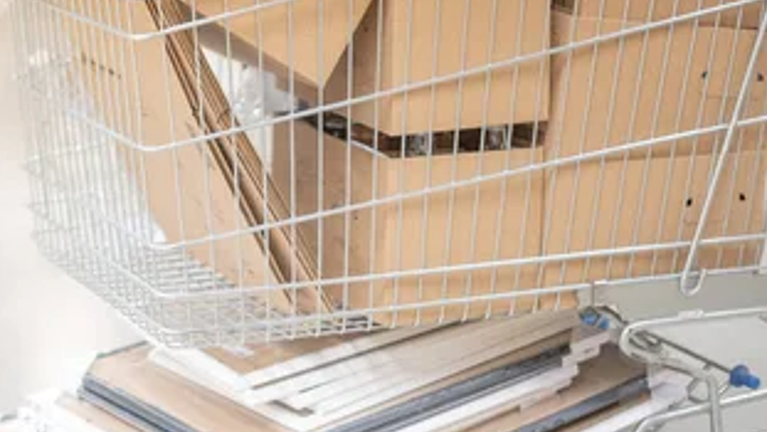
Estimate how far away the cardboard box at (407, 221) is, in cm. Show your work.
Edge pixels: (270, 173), (544, 175)
True size ~ 31.4 cm
Size in the image = sqrt((544 - 270)**2 + (175 - 173)**2) = 274 px
Focal length ~ 1560 px
Depth = focal length * true size / size in the image = 1560 * 31.4 / 274 = 178.8 cm
